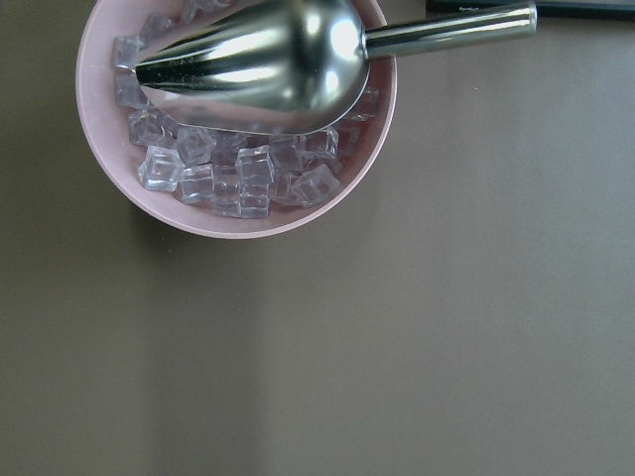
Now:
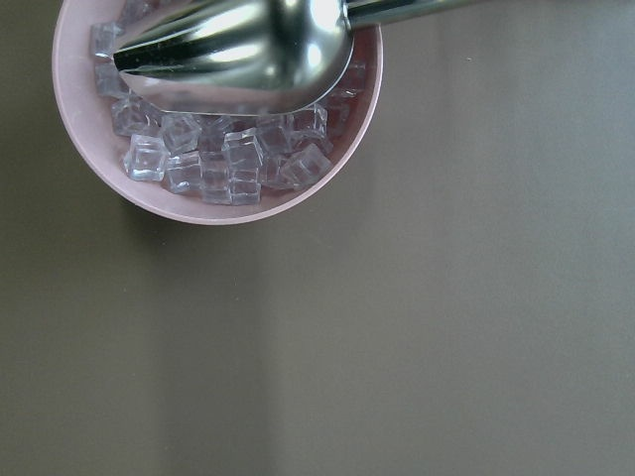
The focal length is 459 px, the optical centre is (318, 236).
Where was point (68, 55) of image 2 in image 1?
[91, 65]
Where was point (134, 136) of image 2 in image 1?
[151, 147]
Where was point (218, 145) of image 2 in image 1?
[231, 159]
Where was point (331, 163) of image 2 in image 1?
[341, 183]
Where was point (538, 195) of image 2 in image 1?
[535, 224]
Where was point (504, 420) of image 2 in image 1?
[493, 441]
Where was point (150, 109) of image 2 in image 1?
[166, 121]
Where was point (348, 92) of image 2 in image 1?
[360, 116]
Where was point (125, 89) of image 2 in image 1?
[144, 101]
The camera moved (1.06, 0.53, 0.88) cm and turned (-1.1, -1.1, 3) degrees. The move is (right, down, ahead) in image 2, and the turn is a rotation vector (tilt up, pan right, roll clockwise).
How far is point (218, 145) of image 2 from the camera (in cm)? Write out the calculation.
In image 1: (231, 159)
Lens distortion: small
Without the rotation = (231, 159) rotated by (1.1, 1.1, -3) degrees = (236, 155)
Disparity in x = 236 - 218 = 18 px
Pixels from centre = 236 - 318 = -82 px
Depth = (focal length · move right - pixels from centre · move ahead) / disparity = (459 · 1.06 - (-82) · 0.88) / 18 = (486.54 - (-72.16)) / 18 = 558.7 / 18 = 31.0 cm
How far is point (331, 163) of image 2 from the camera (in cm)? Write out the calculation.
In image 1: (341, 183)
Lens distortion: small
Without the rotation = (341, 183) rotated by (1.1, 1.1, -3) degrees = (347, 173)
Disparity in x = 347 - 331 = 16 px
Pixels from centre = 347 - 318 = 29 px
Depth = (focal length · move right - pixels from centre · move ahead) / disparity = (459 · 1.06 - 29 · 0.88) / 16 = (486.54 - 25.52) / 16 = 461.02 / 16 = 28.8 cm
